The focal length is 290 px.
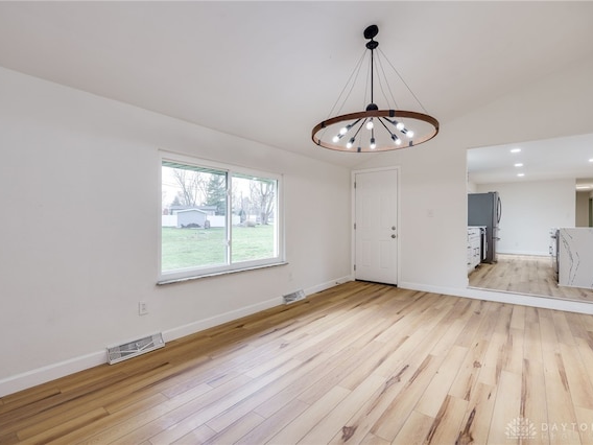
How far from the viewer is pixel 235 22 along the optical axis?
2.13 m

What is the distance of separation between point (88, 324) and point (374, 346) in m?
2.56

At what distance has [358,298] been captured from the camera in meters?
4.54

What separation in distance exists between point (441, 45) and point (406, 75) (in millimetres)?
439

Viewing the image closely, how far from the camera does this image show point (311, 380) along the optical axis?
2205mm

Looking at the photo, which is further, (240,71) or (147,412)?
(240,71)

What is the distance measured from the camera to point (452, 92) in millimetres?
3830

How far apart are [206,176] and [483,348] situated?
11.1 ft

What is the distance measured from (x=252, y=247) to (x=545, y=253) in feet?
31.3

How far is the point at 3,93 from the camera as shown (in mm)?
1977

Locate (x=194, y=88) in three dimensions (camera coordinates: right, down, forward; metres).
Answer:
(-0.95, -1.25, 2.66)

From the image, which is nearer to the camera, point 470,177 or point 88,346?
point 88,346

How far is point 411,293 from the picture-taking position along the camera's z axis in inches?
191

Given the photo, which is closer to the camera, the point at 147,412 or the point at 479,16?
the point at 147,412

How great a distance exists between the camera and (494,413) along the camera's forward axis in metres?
1.85

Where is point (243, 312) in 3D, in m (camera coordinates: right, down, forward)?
(-0.67, 1.14, 3.63)

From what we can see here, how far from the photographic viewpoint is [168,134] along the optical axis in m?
2.91

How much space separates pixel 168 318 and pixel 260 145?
95.1 inches

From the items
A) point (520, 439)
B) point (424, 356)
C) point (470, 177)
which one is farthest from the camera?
point (470, 177)

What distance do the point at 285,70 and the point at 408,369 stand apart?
2.88 m

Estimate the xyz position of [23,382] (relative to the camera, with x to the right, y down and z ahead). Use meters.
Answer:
(-1.99, 1.17, 2.04)

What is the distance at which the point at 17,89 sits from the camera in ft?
6.67

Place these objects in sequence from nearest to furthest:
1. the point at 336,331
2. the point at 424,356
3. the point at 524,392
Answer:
the point at 524,392
the point at 424,356
the point at 336,331
